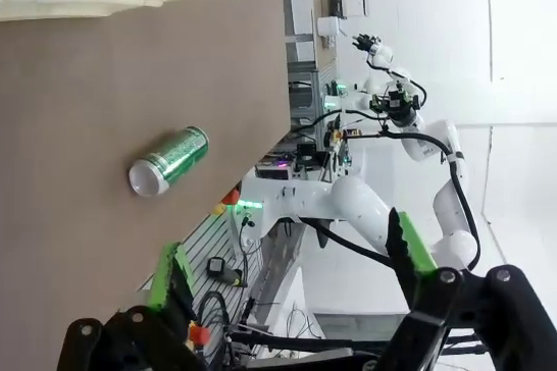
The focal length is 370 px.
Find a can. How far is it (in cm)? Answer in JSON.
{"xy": [166, 159], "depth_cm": 42.8}
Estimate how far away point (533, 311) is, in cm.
7.9
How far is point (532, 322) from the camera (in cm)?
7.5
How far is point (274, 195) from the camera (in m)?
1.057
